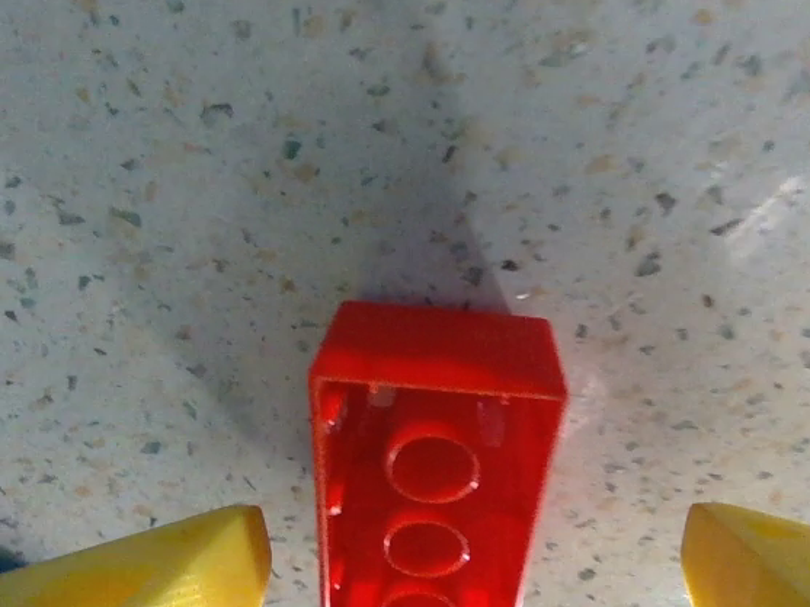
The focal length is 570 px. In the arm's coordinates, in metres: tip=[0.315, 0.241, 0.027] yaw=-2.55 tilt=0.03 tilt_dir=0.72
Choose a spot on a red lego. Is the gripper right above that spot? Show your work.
Red lego: at (436, 492)
Spot straight below the gripper: (475, 534)
Error right in the picture ≈ -0.005 m
Error up in the picture ≈ 0.016 m
Picture right, in the arm's axes = (cos(yaw), sin(yaw)) = (cos(-2.55), sin(-2.55)) = (-0.830, -0.558)
Picture up, in the arm's axes = (-sin(yaw), cos(yaw)) = (0.558, -0.830)
Move = error right × picture right + error up × picture up = -0.005 × (-0.830, -0.558) + 0.016 × (0.558, -0.830) = (0.013, -0.010) m
Target = tip + move = (0.315, 0.241) + (0.013, -0.010) = (0.328, 0.231) m
Distance to move = √(0.013² + (-0.010)²) = 0.016 m
Lined up (within 0.02 m)? 0.016 < 0.02, so yes
